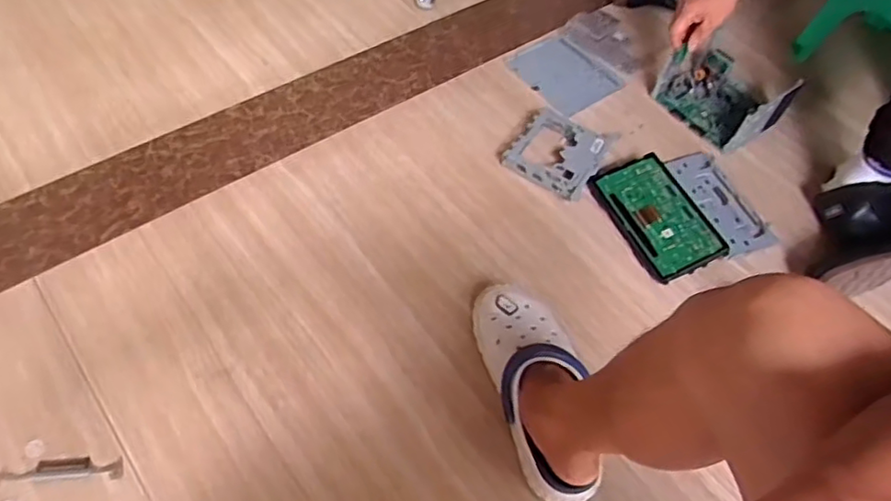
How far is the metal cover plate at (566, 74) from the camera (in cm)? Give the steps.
Edges: (508, 62), (624, 85)
Physical size ≈ 22.4 cm
Apparent size = √((624 - 508)² + (85 - 62)²) = 118 px
Focal length ≈ 630 px
Distance = focal length · physical size / apparent size = 630 · 22.4 / 118 = 119.6 cm
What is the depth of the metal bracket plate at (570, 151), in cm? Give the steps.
Edges: (524, 124), (600, 168)
Physical size ≈ 14.8 cm
Apparent size = √((600 - 524)² + (168 - 124)²) = 88 px
Distance = focal length · physical size / apparent size = 630 · 14.8 / 88 = 106.0 cm
